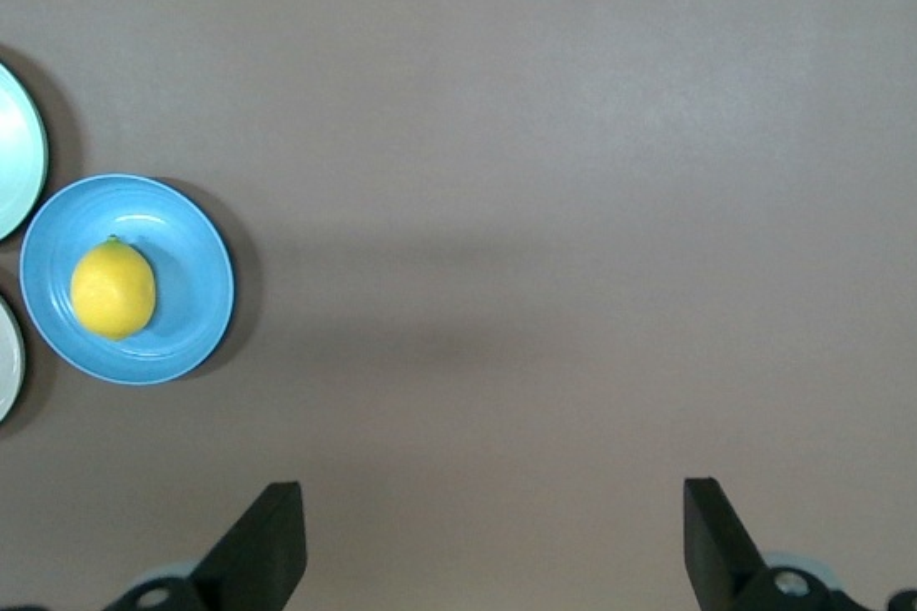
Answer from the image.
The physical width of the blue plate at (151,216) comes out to 7.8 in.
